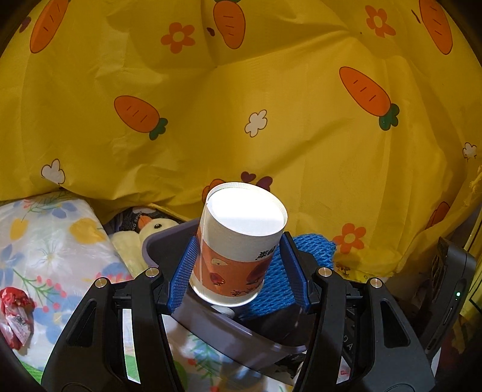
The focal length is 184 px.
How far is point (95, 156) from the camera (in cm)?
33.1
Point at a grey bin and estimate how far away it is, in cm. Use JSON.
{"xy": [168, 241], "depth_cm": 24.6}
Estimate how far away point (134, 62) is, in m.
0.299
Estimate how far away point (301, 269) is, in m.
0.079
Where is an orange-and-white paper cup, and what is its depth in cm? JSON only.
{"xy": [238, 256], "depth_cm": 10.1}
